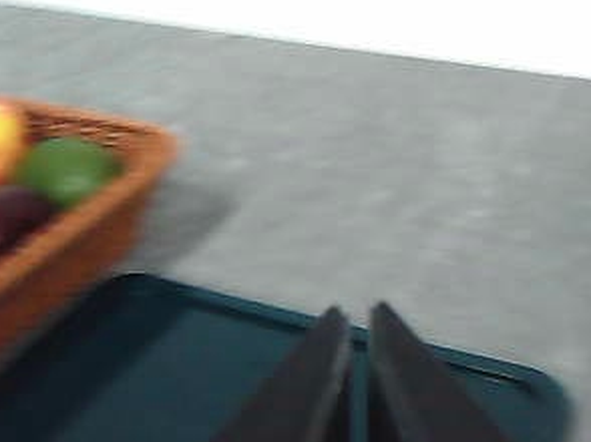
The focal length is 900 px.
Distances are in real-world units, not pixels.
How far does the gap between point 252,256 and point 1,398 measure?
15.9 cm

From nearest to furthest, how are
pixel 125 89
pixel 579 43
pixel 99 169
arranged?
pixel 99 169
pixel 579 43
pixel 125 89

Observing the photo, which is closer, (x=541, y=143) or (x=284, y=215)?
(x=284, y=215)

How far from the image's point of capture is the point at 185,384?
1.515 ft

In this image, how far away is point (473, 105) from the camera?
69.6 cm

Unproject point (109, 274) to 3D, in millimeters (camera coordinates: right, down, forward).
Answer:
(-109, 30, 547)

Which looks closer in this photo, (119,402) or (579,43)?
(119,402)

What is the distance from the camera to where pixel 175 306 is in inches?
20.21

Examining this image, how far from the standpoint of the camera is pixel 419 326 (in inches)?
19.08

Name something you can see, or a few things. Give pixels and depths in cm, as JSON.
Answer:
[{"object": "tray", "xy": [159, 410], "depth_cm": 44.9}]

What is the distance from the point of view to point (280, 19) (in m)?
0.829

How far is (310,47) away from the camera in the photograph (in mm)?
821

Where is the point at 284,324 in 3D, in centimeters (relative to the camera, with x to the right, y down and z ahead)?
(-0.6, 5.4, 49.1)

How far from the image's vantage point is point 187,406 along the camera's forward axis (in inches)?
17.64

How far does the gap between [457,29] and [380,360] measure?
68.3 cm

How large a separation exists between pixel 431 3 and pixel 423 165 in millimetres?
195

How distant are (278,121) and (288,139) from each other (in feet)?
0.108

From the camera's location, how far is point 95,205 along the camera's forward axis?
19.47 inches
